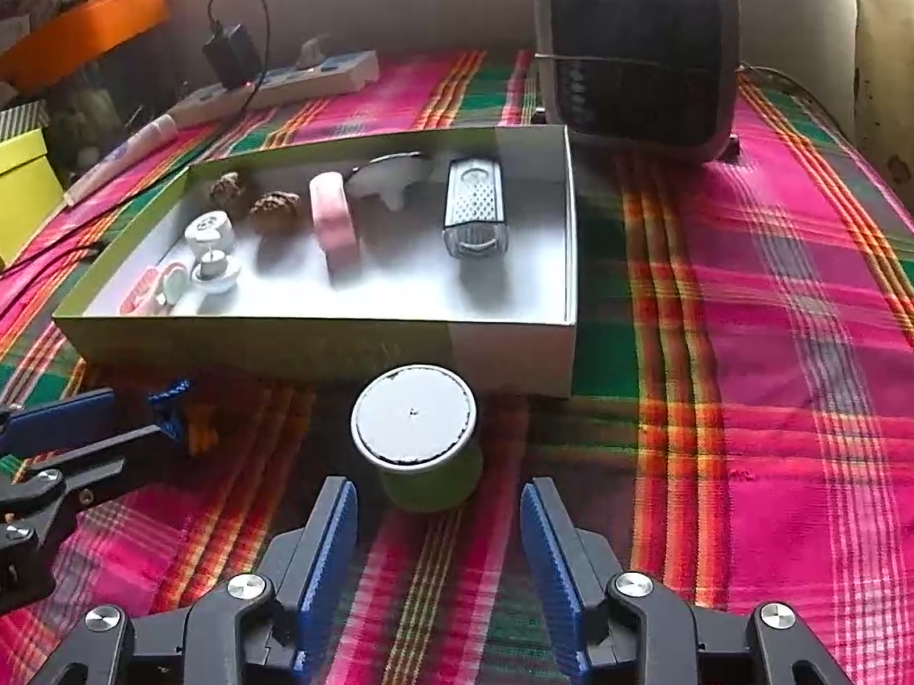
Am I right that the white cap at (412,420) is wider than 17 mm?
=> Yes.
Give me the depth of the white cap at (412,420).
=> About 131 mm.
